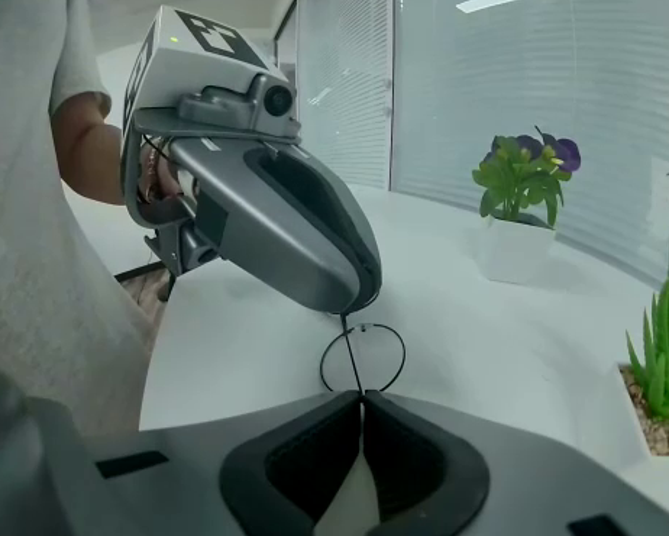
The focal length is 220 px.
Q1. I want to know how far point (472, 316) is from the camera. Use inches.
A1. Approximately 6.1 in.

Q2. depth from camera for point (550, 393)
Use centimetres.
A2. Approximately 8.3 cm.

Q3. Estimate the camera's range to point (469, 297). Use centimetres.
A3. Approximately 17.8 cm.

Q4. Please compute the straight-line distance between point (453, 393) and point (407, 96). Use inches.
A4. Approximately 30.7 in.

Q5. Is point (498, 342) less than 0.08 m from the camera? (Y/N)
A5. N.

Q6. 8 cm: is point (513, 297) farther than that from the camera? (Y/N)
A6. Y.

